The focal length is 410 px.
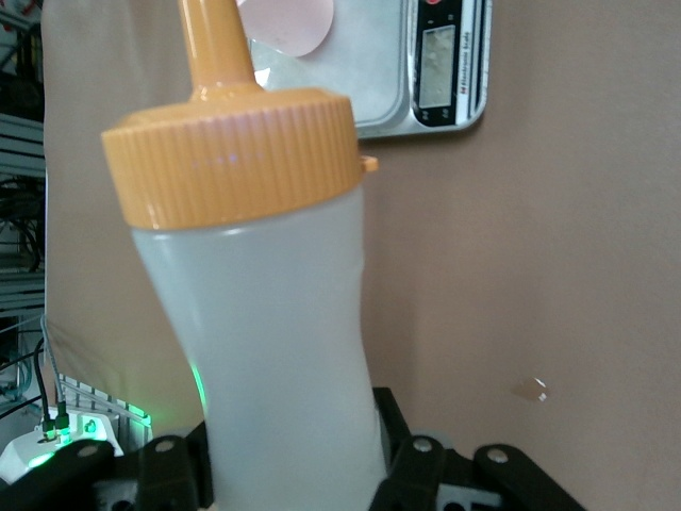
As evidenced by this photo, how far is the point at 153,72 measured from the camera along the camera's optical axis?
474 mm

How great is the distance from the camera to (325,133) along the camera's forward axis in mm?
75

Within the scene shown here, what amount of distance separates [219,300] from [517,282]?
25.2 centimetres

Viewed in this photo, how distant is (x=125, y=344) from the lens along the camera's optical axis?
0.522 metres

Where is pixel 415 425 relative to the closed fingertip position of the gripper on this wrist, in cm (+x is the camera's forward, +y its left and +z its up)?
(16.1, -6.8, -7.3)

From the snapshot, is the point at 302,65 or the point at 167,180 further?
the point at 302,65

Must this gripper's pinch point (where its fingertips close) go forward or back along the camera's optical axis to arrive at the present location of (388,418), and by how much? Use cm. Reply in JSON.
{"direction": "back", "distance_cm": 3.5}

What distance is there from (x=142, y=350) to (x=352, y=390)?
48.1cm

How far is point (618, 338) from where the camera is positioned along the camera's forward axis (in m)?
0.254

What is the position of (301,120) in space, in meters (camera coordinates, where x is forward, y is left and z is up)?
(0.072, 0.007, 0.024)

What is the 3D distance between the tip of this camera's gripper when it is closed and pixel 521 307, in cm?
18.0

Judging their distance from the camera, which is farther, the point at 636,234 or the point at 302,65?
the point at 302,65

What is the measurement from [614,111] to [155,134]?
281mm

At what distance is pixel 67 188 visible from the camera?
1.911ft

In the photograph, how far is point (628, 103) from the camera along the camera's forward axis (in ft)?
0.814

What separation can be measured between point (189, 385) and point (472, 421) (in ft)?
1.023

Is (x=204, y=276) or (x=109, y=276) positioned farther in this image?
(x=109, y=276)

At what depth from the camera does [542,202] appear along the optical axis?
0.900 feet

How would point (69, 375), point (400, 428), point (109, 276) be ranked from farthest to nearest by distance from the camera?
1. point (69, 375)
2. point (109, 276)
3. point (400, 428)

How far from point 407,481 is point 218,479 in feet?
0.155

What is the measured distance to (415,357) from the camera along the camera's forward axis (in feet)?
1.059

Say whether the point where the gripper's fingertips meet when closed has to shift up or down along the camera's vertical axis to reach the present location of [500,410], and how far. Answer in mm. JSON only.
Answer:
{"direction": "down", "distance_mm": 49}

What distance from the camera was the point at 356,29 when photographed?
0.984 feet

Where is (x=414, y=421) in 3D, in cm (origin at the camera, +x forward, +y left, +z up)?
(32.5, -5.6, -13.0)

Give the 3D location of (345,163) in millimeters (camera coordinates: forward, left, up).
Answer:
(80, 0, 18)

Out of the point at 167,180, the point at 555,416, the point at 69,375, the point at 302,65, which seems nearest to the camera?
the point at 167,180

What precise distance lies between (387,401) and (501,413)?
7.45 inches
